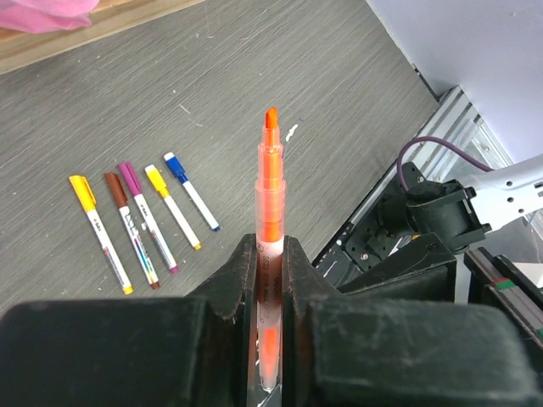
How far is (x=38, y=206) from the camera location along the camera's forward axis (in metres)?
0.345

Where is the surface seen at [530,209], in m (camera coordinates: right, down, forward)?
(0.287, 0.005, 0.364)

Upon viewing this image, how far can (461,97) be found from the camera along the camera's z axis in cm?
63.4

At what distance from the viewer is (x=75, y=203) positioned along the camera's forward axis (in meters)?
0.359

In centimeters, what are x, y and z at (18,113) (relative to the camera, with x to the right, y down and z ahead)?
(-26.8, -9.7, 34.7)

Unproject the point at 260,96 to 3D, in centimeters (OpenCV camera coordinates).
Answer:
(-1.7, -15.1, 46.2)

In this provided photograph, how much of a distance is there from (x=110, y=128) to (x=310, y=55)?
30.6 centimetres

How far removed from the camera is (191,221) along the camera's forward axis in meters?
0.407

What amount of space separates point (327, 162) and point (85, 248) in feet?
1.102

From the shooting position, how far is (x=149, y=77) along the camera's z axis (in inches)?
15.93

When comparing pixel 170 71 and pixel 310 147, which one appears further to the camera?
pixel 310 147

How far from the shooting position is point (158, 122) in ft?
1.323

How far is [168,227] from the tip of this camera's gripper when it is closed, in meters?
0.274

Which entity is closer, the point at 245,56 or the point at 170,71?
the point at 170,71

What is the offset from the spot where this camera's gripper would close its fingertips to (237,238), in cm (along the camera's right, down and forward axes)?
(-4.2, 2.7, 27.8)

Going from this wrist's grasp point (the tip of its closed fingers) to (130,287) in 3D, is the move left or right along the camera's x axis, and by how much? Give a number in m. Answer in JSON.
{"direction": "left", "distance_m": 0.154}

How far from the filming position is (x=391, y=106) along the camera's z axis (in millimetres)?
560

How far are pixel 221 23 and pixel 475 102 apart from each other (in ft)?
1.637

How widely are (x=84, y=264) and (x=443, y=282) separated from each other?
1.144 ft

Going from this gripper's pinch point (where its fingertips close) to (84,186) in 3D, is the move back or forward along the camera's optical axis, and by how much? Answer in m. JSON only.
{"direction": "forward", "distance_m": 0.207}

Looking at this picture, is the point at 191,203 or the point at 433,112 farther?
the point at 433,112

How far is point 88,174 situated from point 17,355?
0.384 meters

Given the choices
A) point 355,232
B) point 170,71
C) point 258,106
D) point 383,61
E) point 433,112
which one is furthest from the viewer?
point 433,112

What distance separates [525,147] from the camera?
2.079 feet

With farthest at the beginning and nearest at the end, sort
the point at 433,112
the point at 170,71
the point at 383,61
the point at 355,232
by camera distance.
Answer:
the point at 433,112
the point at 383,61
the point at 355,232
the point at 170,71

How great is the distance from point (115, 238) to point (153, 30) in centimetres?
26.2

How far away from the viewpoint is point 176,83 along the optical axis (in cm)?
41.7
